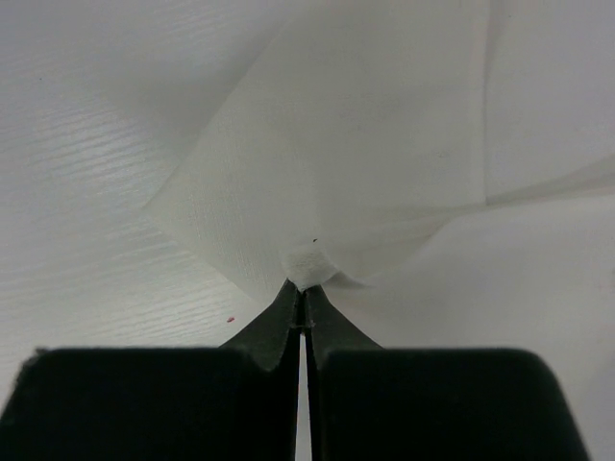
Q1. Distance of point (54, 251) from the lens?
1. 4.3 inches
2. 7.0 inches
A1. 2.

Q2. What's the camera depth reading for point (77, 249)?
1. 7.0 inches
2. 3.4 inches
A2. 1.

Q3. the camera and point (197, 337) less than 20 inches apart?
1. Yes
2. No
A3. 1.

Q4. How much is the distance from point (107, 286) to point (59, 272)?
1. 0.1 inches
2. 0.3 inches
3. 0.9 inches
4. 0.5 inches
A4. 3.

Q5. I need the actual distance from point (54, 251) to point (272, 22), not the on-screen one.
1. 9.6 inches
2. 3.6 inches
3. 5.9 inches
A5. 3.

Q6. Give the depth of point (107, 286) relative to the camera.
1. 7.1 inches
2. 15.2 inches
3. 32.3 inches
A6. 1.

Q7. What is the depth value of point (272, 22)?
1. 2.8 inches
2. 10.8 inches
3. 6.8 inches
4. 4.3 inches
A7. 3.

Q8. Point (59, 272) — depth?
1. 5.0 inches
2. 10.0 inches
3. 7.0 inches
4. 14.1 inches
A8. 3.

